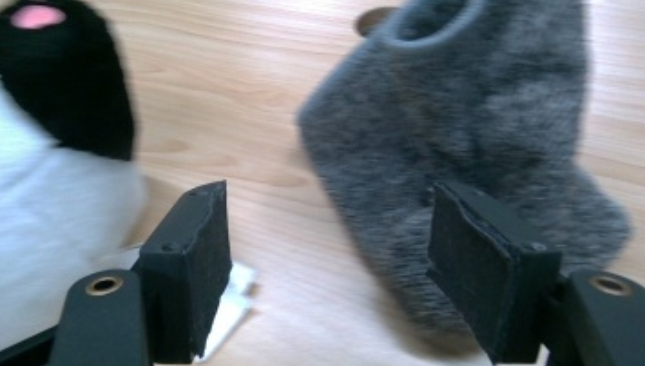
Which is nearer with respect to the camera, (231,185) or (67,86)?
(67,86)

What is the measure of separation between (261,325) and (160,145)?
14.1cm

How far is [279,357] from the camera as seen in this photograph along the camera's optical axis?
0.562 feet

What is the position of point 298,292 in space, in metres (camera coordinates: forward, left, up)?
(0.188, 0.012, -0.053)

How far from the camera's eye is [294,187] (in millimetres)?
225

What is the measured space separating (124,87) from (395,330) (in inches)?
6.50

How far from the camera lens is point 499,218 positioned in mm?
81

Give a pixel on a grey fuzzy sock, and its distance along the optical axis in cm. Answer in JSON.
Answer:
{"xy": [479, 133], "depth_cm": 15.1}

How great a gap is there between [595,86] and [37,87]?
0.300 metres

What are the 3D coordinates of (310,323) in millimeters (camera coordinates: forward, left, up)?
(179, 6, -64)

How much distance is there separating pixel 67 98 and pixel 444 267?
6.04 inches

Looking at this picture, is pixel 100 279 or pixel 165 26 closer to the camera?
pixel 100 279

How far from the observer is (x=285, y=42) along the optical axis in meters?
0.310

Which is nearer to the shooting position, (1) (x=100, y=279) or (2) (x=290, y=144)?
(1) (x=100, y=279)

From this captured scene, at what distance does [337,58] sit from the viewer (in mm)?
291

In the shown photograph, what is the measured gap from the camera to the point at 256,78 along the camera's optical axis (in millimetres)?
286

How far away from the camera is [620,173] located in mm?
215

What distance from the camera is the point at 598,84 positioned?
0.254 metres
